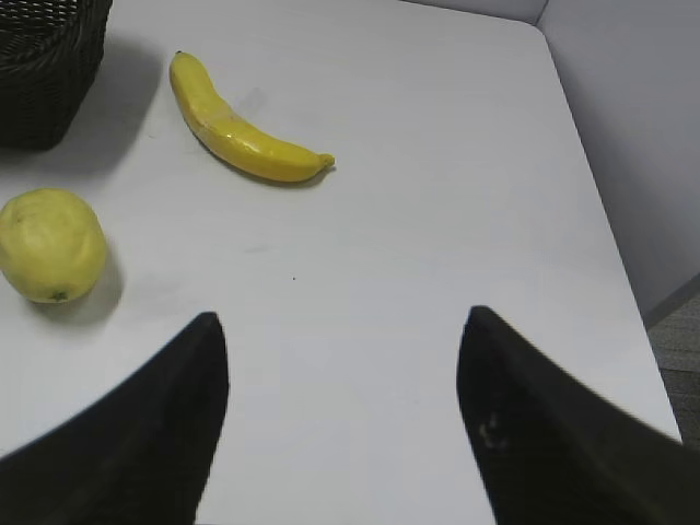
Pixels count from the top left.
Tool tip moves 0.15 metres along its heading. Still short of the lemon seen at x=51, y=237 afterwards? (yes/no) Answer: Yes.
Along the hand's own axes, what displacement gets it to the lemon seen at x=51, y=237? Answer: Left 17.4 centimetres; down 5.9 centimetres; forward 20.3 centimetres.
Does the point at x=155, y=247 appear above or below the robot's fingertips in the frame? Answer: Above.
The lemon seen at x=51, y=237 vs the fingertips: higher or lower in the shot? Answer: Higher.
